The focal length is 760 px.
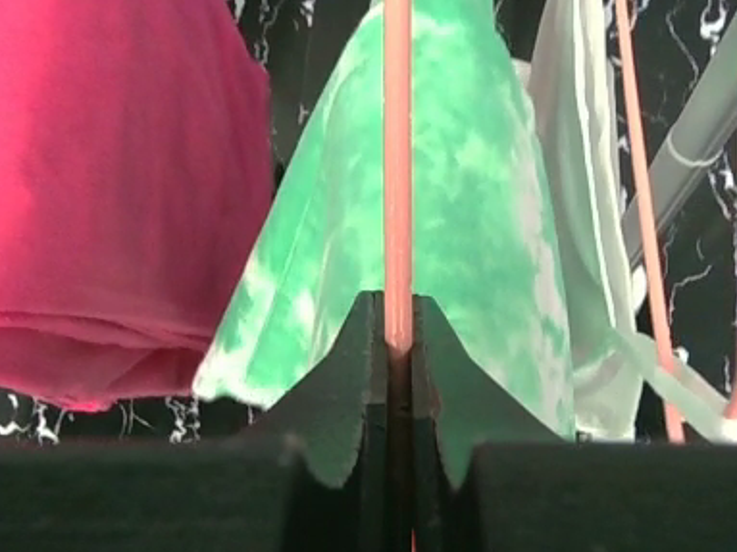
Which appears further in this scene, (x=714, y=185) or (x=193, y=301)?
(x=714, y=185)

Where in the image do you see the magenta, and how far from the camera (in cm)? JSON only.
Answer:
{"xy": [74, 127], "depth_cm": 28.3}

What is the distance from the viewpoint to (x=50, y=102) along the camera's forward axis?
272 millimetres

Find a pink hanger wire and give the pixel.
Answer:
(399, 31)

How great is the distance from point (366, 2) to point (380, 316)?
584 millimetres

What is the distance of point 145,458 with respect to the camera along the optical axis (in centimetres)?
3.5

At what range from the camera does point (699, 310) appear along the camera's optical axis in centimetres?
55.1

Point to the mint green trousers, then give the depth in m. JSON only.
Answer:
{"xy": [458, 185], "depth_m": 0.208}

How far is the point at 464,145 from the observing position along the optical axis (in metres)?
0.214

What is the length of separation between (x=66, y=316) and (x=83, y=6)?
11.4 cm

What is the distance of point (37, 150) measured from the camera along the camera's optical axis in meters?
0.271

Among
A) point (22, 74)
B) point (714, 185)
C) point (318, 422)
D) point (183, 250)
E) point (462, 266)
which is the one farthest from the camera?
point (714, 185)

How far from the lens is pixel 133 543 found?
1.29 inches

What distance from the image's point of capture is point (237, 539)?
3.3 cm

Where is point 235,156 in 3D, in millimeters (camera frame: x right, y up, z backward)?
(-72, 65, -410)

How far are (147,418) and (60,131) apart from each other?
33.8 centimetres

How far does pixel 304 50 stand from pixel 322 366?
0.582 meters

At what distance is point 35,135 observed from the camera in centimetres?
26.9

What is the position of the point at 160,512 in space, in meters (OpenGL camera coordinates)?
(-0.009, -0.010, -0.033)

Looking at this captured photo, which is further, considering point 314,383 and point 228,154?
point 228,154
